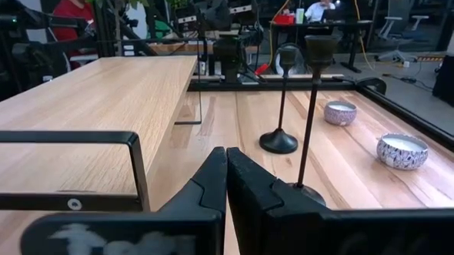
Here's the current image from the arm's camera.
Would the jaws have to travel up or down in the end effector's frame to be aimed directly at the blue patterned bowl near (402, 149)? For pointing at the blue patterned bowl near (402, 149), the required vertical shift in the gripper frame is down.
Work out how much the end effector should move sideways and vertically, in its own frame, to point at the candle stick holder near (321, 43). To line the gripper up with the candle stick holder near (321, 43) in its own frame, it should move 0.094 meters right and 0.040 meters up.
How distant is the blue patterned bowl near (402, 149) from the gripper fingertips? Around 0.375 meters to the blue patterned bowl near (402, 149).
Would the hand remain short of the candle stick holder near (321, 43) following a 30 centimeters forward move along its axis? no
